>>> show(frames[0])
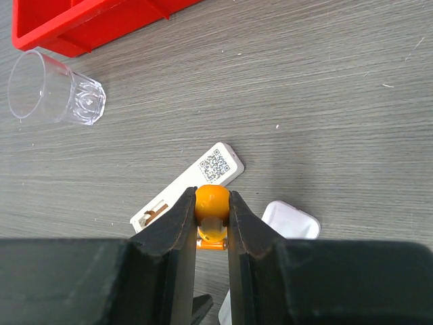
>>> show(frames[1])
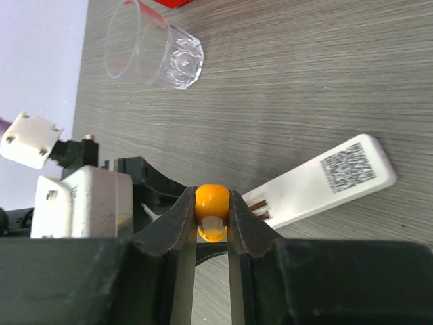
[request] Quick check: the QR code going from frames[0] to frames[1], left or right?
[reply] right
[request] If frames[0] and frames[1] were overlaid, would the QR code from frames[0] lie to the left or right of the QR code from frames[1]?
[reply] left
